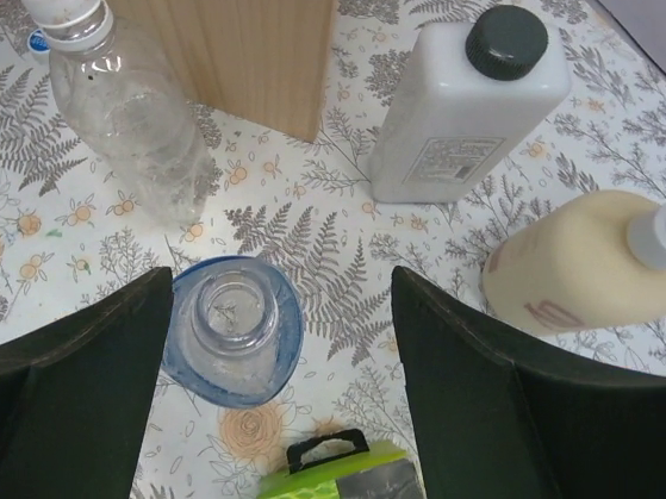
The bottle cap at (508, 39) needs to end up where the label at (447, 160) is; how far left/right, up/down and forward/back should it go by the camera's axes?
Answer:
left 0.002 m; down 0.048 m; forward 0.080 m
Would the bottle cap at (508, 39) be narrow enough for fingers opened to 0.02 m? Answer yes or no.
Answer:
no
